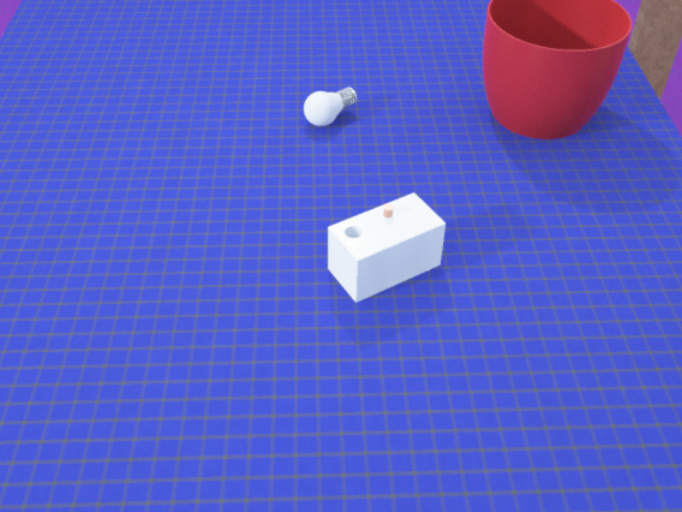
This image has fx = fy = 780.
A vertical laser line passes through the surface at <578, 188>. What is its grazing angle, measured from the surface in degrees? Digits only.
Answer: 90
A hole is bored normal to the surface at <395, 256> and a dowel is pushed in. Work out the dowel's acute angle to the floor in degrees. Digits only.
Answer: 0
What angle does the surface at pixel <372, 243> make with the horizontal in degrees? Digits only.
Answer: 0
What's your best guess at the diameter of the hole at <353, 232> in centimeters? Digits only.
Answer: 1.1
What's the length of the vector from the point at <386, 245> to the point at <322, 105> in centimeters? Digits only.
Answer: 17.0
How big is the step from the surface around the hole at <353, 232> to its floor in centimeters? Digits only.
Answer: 0.7
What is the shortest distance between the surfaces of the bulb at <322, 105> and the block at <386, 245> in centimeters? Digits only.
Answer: 12.6
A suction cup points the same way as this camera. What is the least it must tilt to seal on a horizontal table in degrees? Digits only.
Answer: 45
